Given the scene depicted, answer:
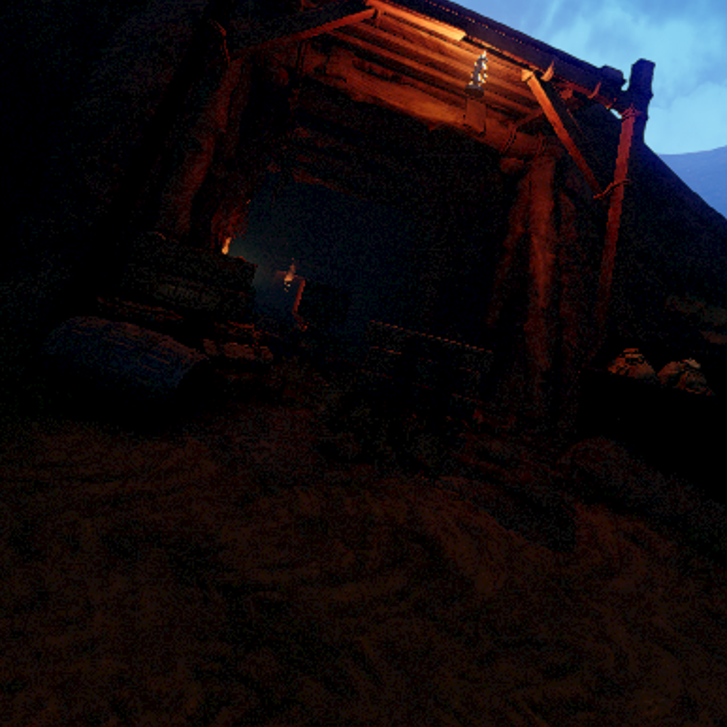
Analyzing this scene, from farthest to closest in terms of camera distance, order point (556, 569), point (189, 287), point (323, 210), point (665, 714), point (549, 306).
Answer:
1. point (323, 210)
2. point (549, 306)
3. point (189, 287)
4. point (556, 569)
5. point (665, 714)

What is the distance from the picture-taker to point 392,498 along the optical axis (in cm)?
417

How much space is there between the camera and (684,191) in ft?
34.8

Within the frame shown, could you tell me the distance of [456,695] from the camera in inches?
98.3

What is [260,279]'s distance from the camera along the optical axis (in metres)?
26.7

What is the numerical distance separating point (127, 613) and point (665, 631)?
2.84m

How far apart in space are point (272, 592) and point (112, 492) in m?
1.13

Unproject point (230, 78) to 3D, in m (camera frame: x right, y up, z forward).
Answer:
(-1.71, 3.70, 7.65)

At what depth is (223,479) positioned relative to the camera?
4039 mm

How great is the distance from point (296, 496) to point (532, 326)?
4740 millimetres

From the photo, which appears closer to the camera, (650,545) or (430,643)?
(430,643)

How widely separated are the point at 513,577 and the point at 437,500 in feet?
2.64

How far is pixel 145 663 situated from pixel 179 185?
222 inches

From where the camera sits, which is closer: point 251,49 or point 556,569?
point 556,569

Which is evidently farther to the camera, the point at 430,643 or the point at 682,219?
the point at 682,219

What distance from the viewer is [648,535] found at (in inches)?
188

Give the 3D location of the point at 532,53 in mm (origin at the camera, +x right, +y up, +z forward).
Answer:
(1904, 3555, 6277)

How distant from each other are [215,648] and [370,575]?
1.07 metres

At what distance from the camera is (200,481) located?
12.8 feet

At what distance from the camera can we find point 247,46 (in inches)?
236

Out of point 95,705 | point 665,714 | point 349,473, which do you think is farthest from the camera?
point 349,473

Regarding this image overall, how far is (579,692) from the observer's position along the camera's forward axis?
8.74 feet

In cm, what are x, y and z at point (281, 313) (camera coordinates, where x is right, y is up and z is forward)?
(-280, 189, 2181)
